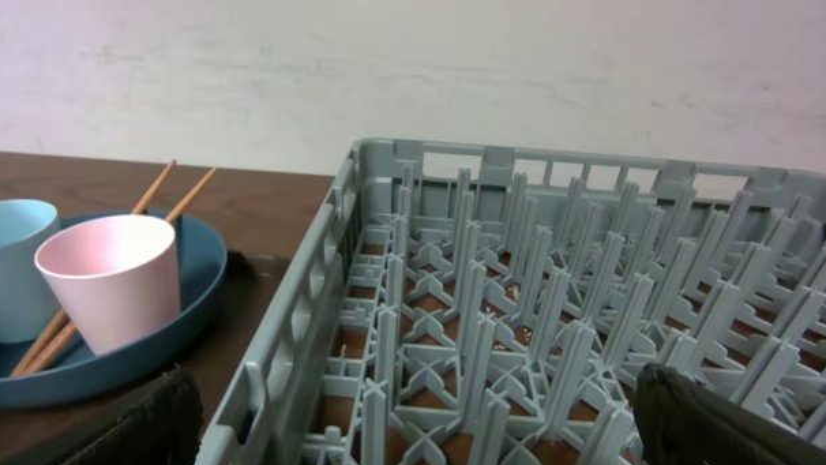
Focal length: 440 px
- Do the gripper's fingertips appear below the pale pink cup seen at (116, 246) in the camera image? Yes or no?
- yes
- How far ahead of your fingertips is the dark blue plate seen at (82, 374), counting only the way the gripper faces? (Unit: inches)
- around 4.8 inches
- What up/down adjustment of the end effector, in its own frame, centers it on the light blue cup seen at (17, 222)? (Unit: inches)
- 1.8 inches down
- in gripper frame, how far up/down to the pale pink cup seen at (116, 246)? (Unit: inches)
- 2.2 inches down
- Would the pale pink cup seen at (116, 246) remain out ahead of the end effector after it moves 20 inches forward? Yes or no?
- no
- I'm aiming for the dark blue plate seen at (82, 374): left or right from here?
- left
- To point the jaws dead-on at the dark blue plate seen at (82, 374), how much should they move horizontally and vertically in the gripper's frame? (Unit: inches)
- 7.3 inches to the left, 3.9 inches down
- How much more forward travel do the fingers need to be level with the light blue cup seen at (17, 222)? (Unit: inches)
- around 8.6 inches
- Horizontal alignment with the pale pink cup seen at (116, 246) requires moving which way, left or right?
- left
